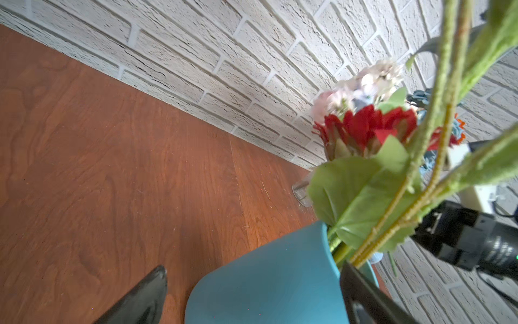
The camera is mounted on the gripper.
Query: In image terms, is the blue vase left of the end effector? (yes/no)
Result: no
Query: Looking down the gripper's axis, how far ahead of the tips is the blue vase?
Result: It's 2.8cm.
Query: In the wrist-mounted camera's picture, how far above or below the tool's aim does the blue vase appear?
Result: That's 5.7cm down, gripper frame.
